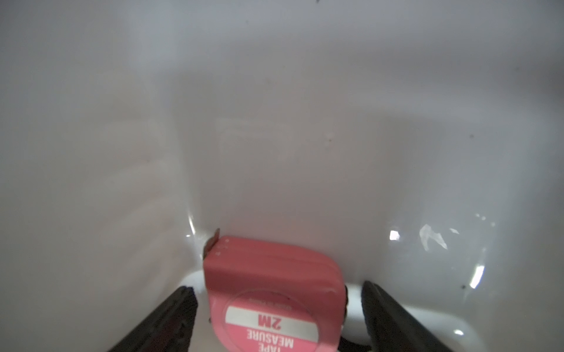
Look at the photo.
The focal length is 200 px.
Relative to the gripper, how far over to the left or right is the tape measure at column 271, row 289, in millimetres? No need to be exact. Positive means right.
-3
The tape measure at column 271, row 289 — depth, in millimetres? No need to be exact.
79
